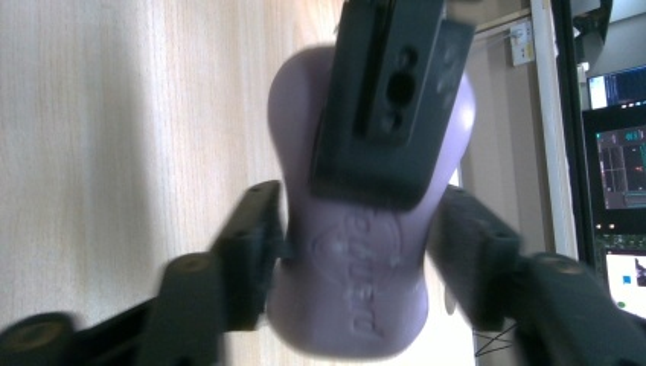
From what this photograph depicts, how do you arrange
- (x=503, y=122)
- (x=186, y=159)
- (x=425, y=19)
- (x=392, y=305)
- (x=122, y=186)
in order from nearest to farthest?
(x=425, y=19) → (x=392, y=305) → (x=122, y=186) → (x=186, y=159) → (x=503, y=122)

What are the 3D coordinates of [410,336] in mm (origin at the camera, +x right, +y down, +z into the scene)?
(23, 39, 85)

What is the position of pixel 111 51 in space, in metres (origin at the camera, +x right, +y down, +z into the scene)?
(-0.090, -0.057, 0.141)

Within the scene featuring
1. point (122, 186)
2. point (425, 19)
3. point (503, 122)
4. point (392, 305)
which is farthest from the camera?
point (503, 122)

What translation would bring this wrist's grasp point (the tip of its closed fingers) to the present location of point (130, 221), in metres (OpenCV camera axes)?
(-0.093, 0.008, 0.032)

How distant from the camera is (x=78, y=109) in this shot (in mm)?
130

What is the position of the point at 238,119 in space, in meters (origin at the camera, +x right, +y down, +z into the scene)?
(-0.049, -0.038, 0.196)

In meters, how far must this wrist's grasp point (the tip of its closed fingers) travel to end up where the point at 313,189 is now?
0.04

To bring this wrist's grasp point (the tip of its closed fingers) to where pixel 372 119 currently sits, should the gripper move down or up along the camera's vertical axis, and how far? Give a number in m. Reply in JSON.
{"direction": "up", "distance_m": 0.021}

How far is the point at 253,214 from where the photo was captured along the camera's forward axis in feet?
0.26

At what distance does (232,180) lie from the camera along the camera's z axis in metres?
0.19

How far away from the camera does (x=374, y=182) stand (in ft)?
0.23

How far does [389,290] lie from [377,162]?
3.4cm

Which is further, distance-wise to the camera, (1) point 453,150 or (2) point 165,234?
(2) point 165,234

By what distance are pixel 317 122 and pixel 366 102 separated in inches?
0.49

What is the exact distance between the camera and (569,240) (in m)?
1.20

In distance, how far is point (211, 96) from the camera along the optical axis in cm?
18.0

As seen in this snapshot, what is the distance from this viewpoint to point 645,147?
1.51m

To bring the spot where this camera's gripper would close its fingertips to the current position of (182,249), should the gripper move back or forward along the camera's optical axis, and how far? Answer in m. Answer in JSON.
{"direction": "forward", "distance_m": 0.052}

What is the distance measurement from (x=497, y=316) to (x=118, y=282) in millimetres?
143

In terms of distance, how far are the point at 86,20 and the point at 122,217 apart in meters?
0.08

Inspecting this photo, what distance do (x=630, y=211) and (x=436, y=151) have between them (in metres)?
2.05

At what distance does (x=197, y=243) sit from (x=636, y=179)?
204.5 centimetres

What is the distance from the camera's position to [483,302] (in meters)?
0.07

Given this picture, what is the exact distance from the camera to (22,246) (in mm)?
115

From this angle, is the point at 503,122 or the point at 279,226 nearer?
the point at 279,226

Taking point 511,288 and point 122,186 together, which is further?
point 122,186
